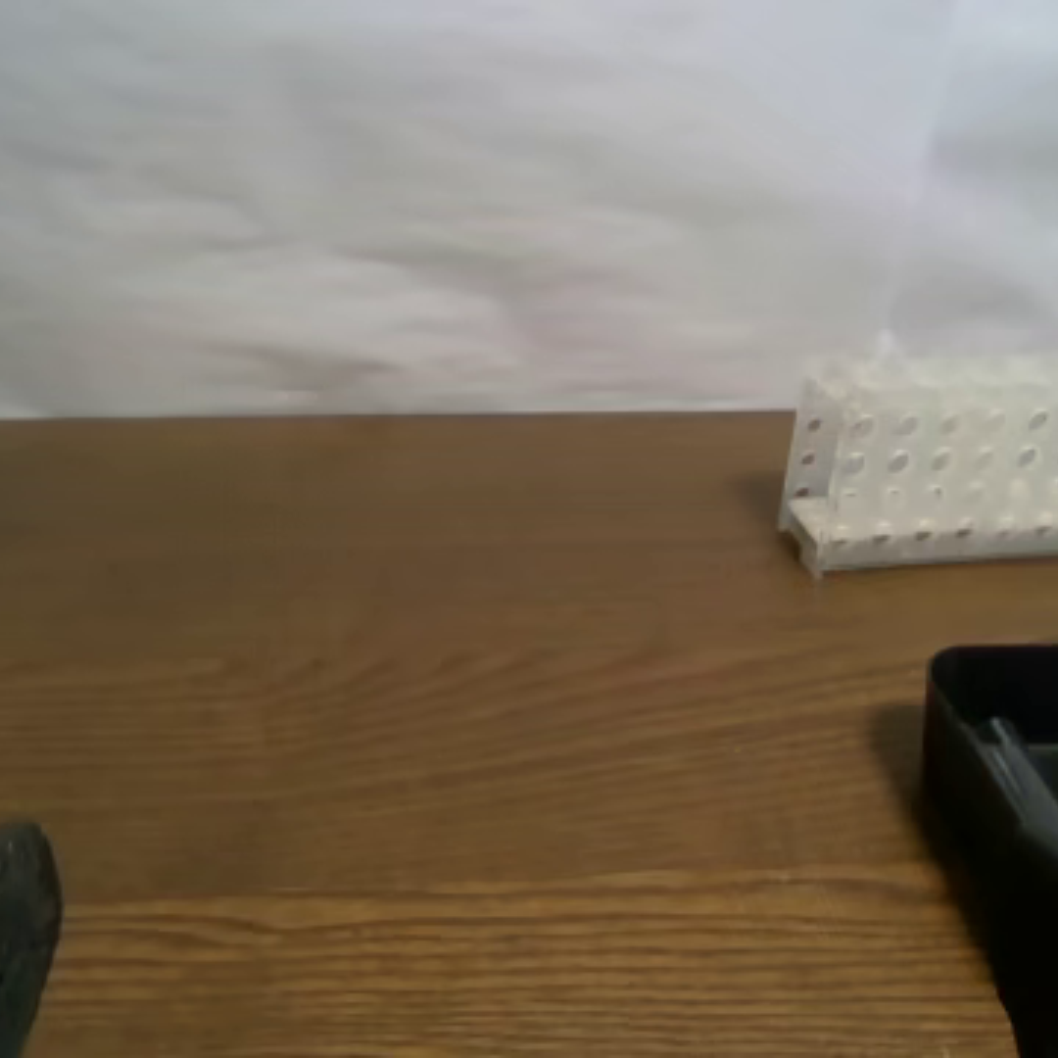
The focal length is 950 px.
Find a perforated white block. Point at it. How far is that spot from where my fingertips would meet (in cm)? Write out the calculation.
Where the fingertips would meet: pixel (518, 883), depth ≈ 9.7 cm
Perforated white block: pixel (988, 456), depth ≈ 45.1 cm
Forward = object depth − fingertip depth = 45.1 − 9.7 = 35.4 cm
Right of the fingertips ≈ 22.4 cm
Down from the fingertips ≈ -7.2 cm
Total distance = √(forward² + right² + down²) = √(35.4² + 22.4² + (-7.2)²) = 42.5 cm
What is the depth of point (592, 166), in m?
0.562
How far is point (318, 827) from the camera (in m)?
0.325
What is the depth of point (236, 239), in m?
0.572
